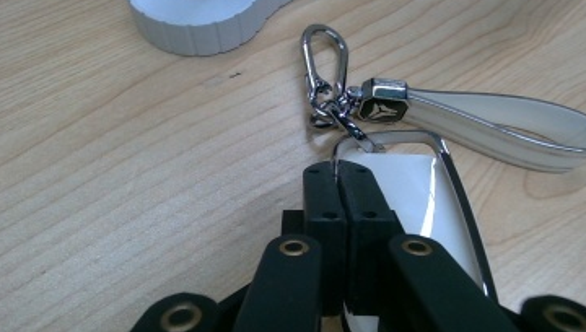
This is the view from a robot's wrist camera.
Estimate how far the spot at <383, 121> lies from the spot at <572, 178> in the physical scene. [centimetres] roughly 7.9 centimetres
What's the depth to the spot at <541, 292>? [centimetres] It's about 11.5 centimetres away.
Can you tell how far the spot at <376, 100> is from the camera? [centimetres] Estimated at 12.8 centimetres.
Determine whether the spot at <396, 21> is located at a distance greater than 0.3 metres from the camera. no
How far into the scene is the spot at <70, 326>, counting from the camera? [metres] 0.104 metres or so.
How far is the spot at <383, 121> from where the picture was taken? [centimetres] It's 13.1 centimetres away.
